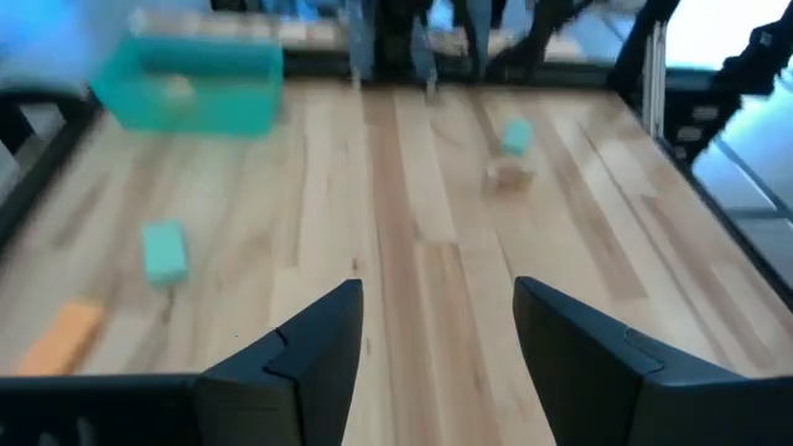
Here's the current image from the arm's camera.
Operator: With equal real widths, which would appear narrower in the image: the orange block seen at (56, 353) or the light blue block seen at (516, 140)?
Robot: the light blue block
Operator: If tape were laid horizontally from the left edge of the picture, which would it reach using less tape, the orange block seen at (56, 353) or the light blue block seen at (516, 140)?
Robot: the orange block
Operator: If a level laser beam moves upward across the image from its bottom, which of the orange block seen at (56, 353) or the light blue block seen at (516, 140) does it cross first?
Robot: the orange block
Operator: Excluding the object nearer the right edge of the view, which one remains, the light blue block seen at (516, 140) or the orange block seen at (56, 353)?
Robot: the orange block
